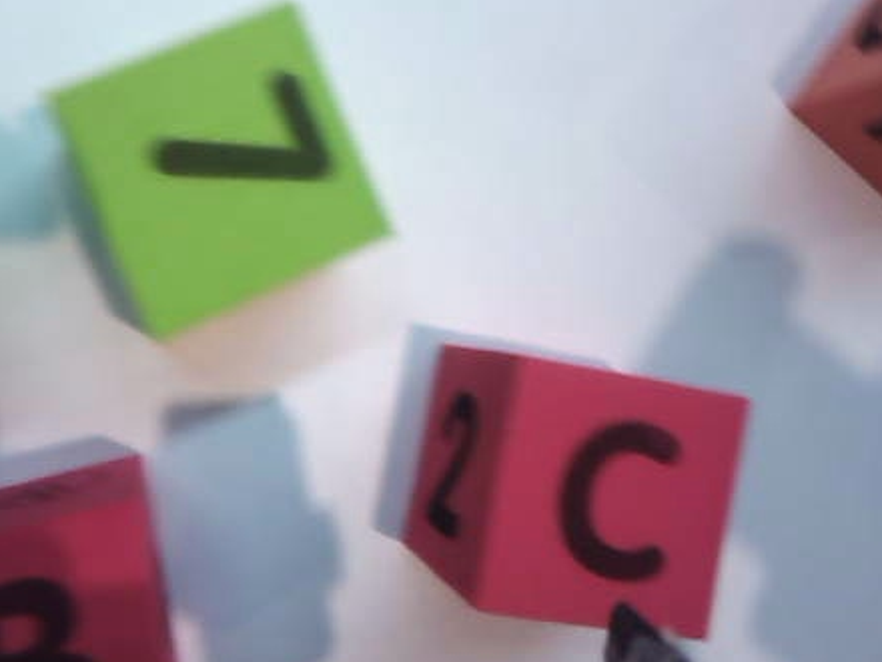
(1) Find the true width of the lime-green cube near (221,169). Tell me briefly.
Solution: Close to 4.8 cm.
